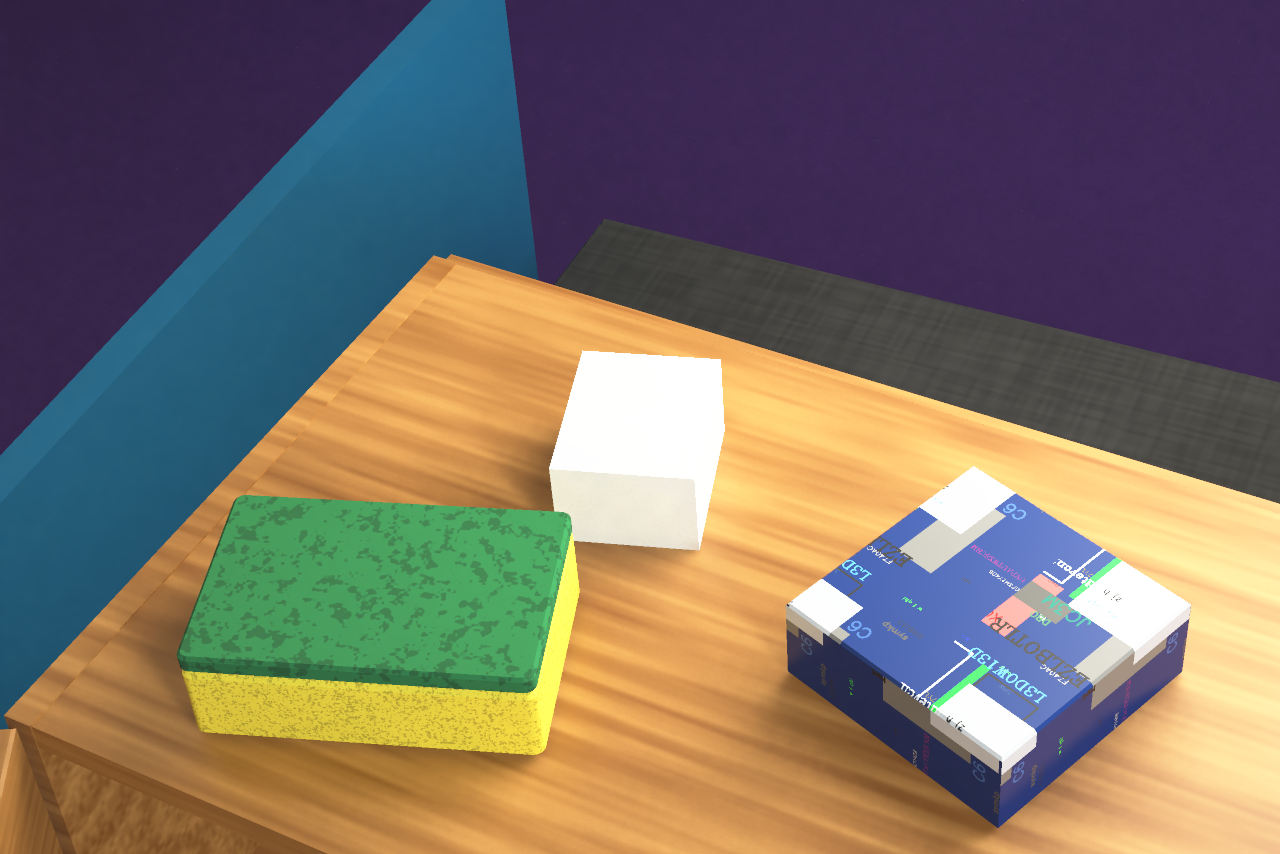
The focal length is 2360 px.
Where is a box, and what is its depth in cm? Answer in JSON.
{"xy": [986, 642], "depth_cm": 61.7}
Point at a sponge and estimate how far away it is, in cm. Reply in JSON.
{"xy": [383, 624], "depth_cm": 63.1}
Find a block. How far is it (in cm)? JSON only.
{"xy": [639, 449], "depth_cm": 68.0}
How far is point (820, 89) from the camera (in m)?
3.17
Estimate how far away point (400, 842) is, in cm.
61.7
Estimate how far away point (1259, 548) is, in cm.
67.5
